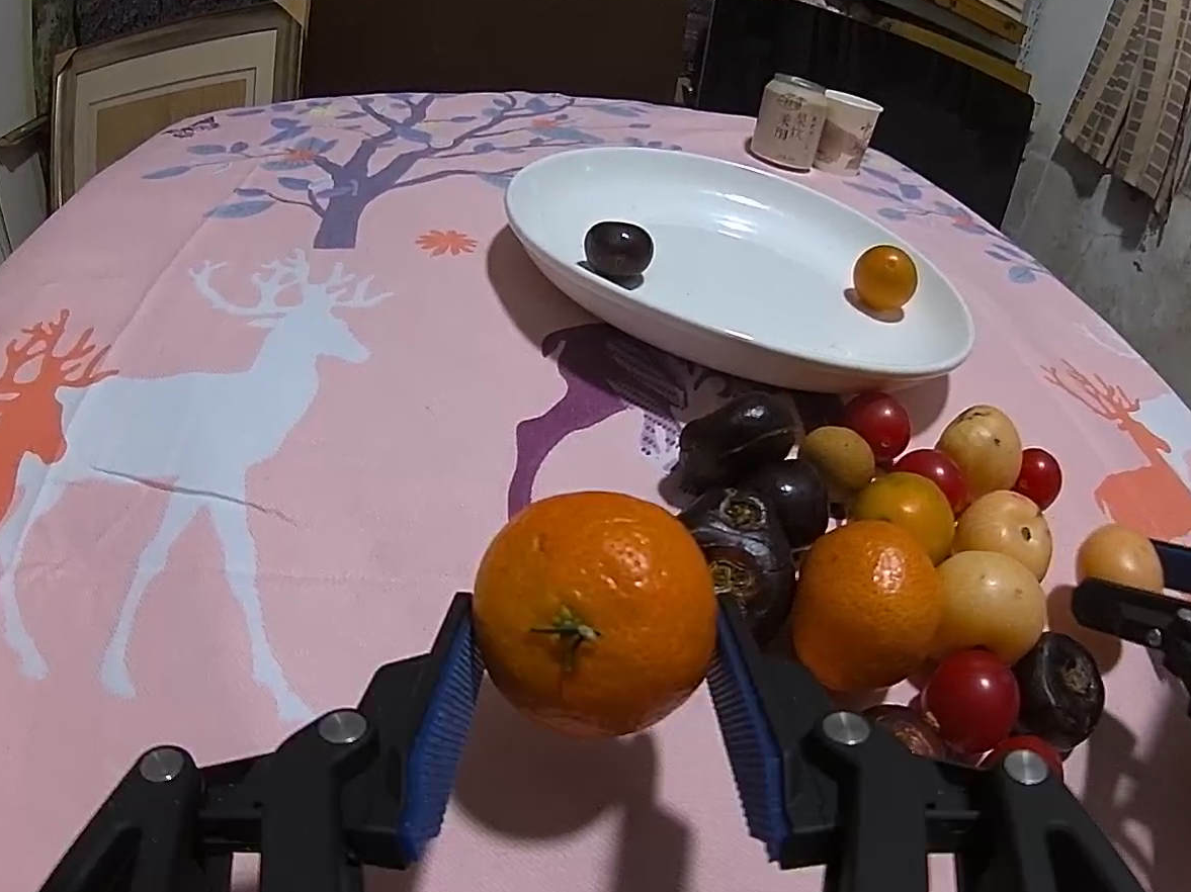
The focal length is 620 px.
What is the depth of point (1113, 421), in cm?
30.6
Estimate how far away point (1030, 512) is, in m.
0.182
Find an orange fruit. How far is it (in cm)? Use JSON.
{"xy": [592, 596], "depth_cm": 9.7}
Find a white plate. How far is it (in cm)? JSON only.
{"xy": [744, 290], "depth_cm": 31.1}
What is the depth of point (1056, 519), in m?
0.229
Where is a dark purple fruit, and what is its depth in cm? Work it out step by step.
Pixel: (614, 249)
Endpoints: (585, 251), (653, 251)
Apparent span = 653 − 585 = 68 px
Real span ≈ 3.2 cm
Distance from the camera = focal length × real span ÷ apparent span = 620 × 3.2 ÷ 68 = 29.2 cm
